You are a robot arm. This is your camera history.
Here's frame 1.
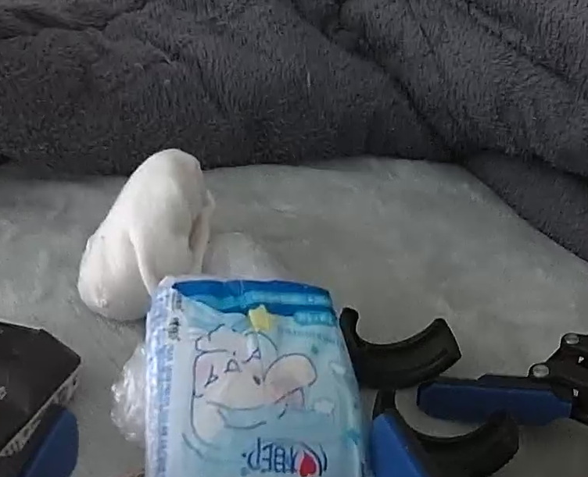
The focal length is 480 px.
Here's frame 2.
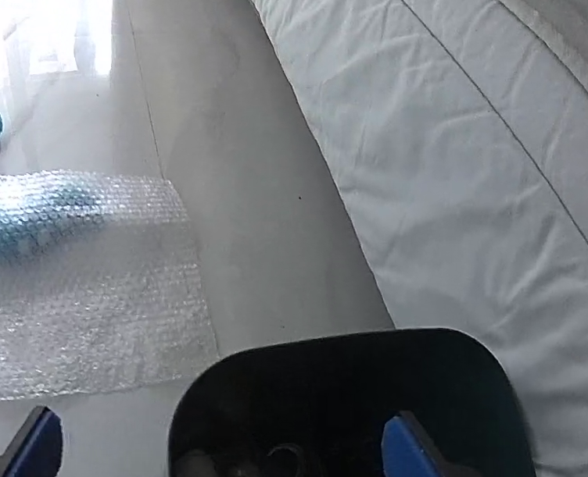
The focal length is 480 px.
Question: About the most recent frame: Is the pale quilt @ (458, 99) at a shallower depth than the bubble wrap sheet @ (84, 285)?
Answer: yes

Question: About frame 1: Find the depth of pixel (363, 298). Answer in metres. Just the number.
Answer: 0.217

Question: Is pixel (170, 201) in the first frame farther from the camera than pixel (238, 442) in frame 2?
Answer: no

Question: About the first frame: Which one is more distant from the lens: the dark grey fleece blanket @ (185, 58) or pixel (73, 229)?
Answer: dark grey fleece blanket @ (185, 58)

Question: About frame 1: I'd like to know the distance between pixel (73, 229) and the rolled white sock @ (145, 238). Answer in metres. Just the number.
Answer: 0.099

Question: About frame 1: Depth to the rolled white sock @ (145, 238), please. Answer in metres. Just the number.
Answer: 0.157

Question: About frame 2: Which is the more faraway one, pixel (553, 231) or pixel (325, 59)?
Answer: pixel (325, 59)

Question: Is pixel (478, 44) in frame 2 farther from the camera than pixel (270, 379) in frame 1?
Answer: yes

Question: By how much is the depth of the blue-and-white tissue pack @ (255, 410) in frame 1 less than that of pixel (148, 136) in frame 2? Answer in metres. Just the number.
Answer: 0.576

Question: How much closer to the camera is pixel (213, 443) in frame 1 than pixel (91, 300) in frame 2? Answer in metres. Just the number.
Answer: 0.416

